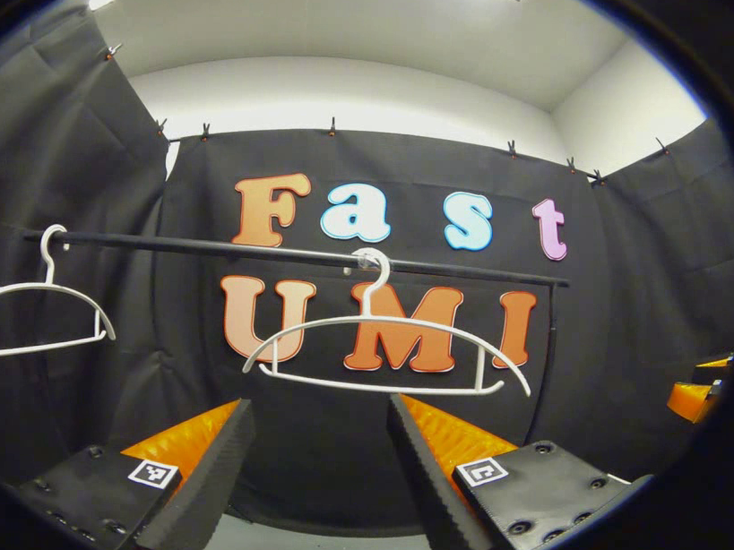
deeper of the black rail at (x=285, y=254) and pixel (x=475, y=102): pixel (x=475, y=102)
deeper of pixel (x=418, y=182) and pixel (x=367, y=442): pixel (x=418, y=182)
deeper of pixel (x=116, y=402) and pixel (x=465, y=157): pixel (x=465, y=157)
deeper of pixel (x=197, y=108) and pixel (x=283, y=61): pixel (x=283, y=61)
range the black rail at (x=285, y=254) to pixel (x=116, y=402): 0.926 m
